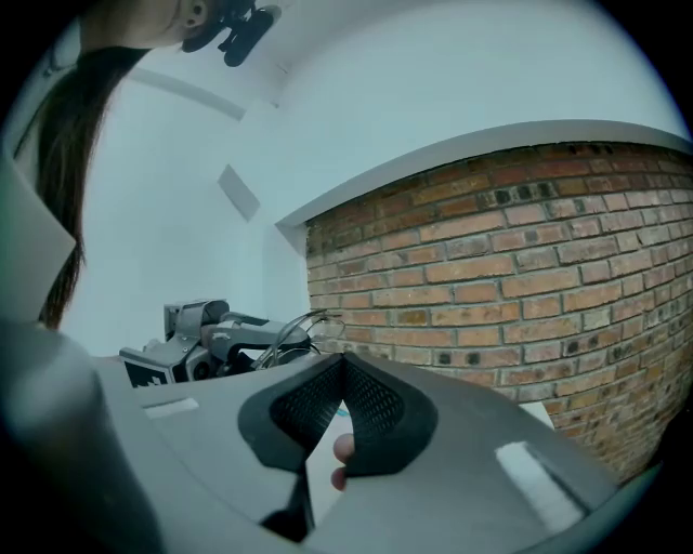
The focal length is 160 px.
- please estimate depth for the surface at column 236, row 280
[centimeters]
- 57.7 centimeters
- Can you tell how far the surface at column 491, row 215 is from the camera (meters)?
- 0.343 meters
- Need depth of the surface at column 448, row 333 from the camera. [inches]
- 15.5 inches
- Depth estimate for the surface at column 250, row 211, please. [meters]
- 0.639 meters
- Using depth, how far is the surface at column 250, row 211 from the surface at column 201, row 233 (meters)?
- 0.227 meters
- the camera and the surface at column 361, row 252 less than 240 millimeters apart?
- no
